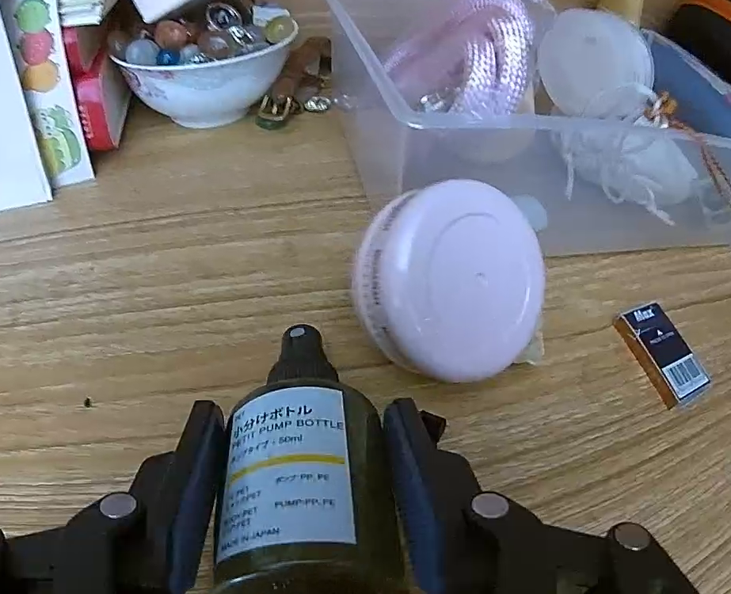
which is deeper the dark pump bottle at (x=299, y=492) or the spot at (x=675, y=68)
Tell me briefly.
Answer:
The spot at (x=675, y=68), it's more distant.
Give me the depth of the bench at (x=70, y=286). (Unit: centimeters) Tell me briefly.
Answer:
Roughly 17.5 cm.
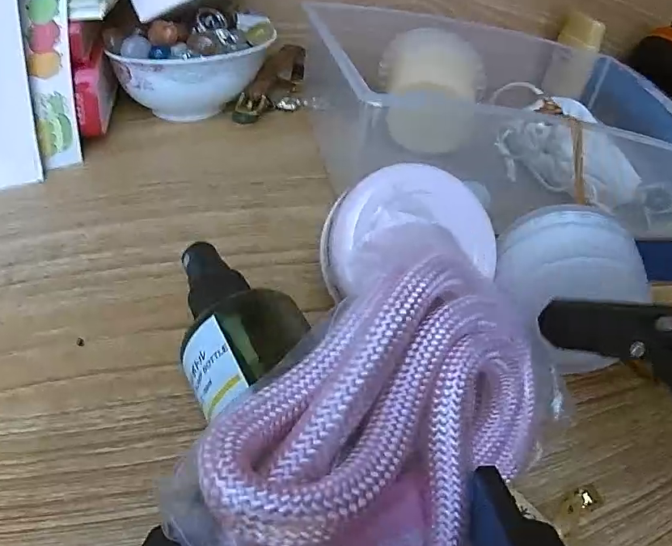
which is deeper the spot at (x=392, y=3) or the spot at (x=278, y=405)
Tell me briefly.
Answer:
The spot at (x=392, y=3), it's more distant.
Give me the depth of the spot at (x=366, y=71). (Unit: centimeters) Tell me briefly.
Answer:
Roughly 32.4 cm.
